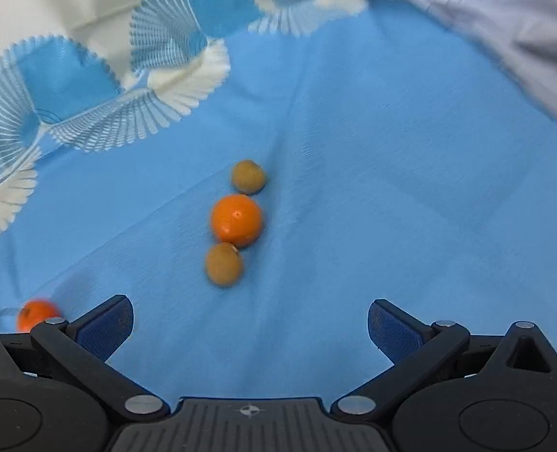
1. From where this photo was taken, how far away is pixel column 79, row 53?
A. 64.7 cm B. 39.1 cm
B. 39.1 cm
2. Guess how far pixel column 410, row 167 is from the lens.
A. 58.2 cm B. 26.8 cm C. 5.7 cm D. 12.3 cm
B. 26.8 cm
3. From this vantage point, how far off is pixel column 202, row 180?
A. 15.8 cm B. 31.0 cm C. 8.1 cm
B. 31.0 cm
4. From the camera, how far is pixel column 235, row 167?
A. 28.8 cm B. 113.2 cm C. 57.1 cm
A. 28.8 cm
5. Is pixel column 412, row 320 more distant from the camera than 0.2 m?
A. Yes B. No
B. No
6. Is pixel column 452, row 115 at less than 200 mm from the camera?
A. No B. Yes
A. No
